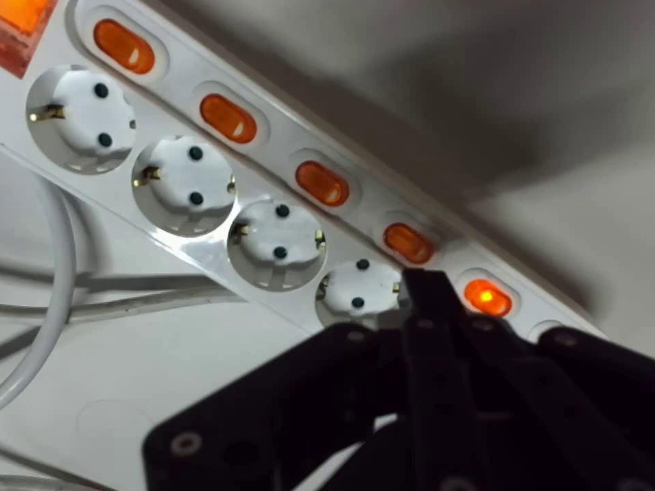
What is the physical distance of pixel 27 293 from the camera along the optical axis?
0.253 meters

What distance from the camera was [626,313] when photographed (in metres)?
0.249

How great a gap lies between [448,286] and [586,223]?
4.63 inches

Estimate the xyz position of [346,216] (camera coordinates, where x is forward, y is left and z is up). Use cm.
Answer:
(19.7, -0.7, 1.1)

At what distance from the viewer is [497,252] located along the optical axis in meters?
0.212

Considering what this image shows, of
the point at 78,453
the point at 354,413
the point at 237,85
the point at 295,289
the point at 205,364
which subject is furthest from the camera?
the point at 78,453

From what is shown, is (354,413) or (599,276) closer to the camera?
(354,413)

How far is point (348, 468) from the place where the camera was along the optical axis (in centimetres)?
8.4

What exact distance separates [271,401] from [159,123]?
0.408ft

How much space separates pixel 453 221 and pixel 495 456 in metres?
0.128

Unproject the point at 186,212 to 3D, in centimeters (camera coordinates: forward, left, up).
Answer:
(21.0, 5.9, 1.4)

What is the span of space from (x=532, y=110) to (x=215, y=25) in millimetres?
137

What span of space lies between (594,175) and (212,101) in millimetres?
168

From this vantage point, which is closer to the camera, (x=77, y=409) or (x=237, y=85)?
(x=237, y=85)

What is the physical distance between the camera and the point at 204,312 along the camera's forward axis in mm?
254

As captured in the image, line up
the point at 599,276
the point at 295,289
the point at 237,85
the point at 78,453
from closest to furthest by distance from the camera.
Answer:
the point at 237,85
the point at 295,289
the point at 599,276
the point at 78,453

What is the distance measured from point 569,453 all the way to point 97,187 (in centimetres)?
17.7

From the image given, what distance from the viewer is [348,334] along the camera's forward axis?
11.9 cm

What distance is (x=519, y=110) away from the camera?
21.5 centimetres

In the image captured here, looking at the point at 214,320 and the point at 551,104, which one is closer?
the point at 551,104

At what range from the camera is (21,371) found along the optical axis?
8.66 inches

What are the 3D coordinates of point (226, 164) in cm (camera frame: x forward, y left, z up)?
(20.2, 4.0, 3.2)

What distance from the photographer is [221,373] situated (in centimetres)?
26.8
